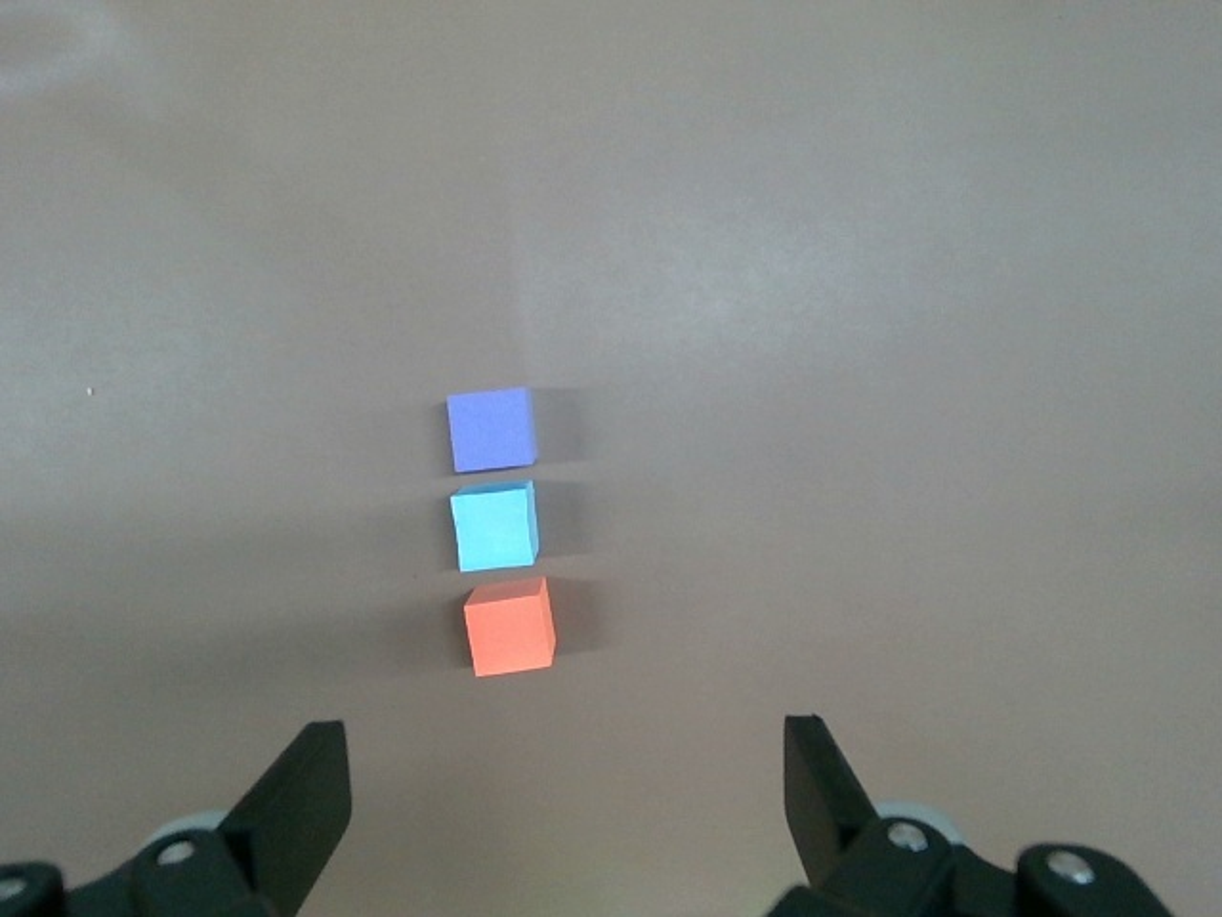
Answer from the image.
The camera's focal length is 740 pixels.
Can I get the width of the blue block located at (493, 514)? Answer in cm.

Looks like 6.4 centimetres.

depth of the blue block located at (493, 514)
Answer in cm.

Roughly 59.7 centimetres from the viewpoint.

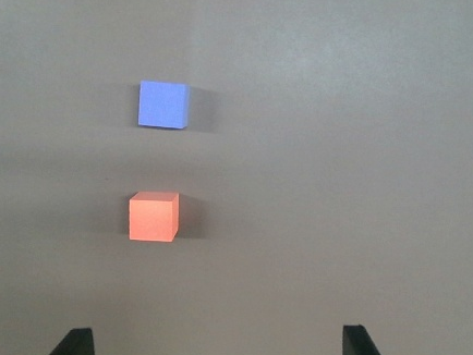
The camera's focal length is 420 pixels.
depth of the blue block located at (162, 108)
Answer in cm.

Roughly 57.9 centimetres from the viewpoint.

